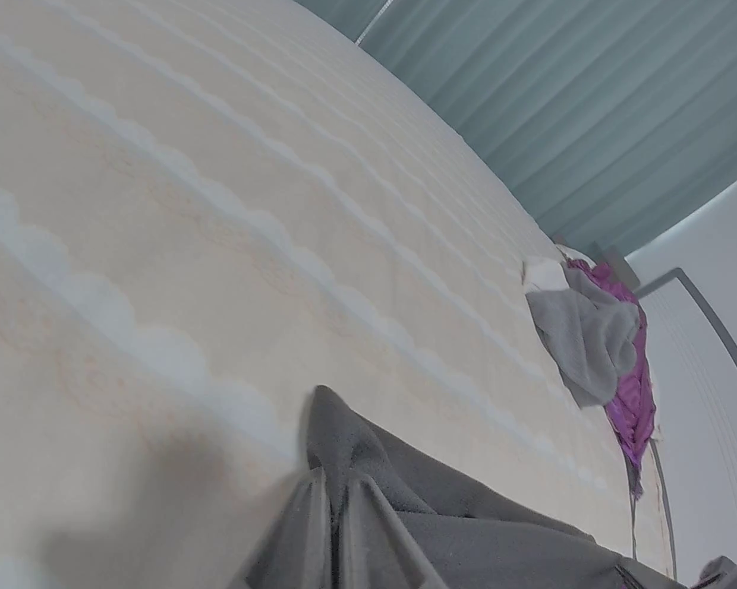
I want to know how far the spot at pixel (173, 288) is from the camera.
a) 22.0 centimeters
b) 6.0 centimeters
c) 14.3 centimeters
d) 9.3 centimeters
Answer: d) 9.3 centimeters
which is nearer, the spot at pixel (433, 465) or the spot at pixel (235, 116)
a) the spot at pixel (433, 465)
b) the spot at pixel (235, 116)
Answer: a) the spot at pixel (433, 465)
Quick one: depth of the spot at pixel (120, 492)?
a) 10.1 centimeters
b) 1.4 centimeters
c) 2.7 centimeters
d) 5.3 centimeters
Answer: d) 5.3 centimeters
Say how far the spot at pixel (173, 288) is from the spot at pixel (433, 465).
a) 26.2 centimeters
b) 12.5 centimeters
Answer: b) 12.5 centimeters
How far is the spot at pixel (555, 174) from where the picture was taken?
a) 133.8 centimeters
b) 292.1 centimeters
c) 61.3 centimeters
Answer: a) 133.8 centimeters
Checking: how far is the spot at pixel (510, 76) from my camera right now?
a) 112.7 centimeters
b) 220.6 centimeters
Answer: a) 112.7 centimeters
